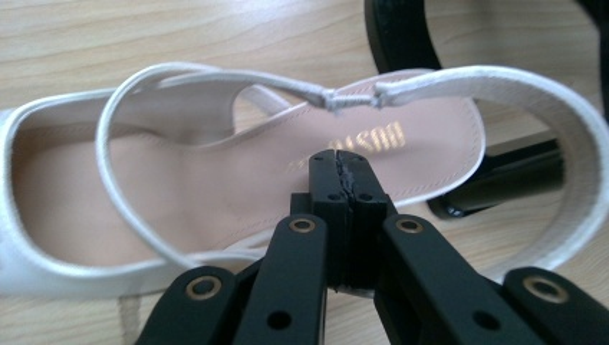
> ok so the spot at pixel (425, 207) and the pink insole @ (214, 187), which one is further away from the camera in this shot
The spot at pixel (425, 207)
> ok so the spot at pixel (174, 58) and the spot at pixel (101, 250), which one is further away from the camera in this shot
The spot at pixel (174, 58)
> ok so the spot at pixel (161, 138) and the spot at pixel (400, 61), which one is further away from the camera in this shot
The spot at pixel (400, 61)
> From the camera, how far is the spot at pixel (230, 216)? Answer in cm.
14.4 centimeters
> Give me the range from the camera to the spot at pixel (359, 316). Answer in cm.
15.9 centimeters
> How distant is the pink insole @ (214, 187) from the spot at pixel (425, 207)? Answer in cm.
12.1 centimeters
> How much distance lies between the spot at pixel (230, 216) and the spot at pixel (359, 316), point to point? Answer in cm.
8.3 centimeters
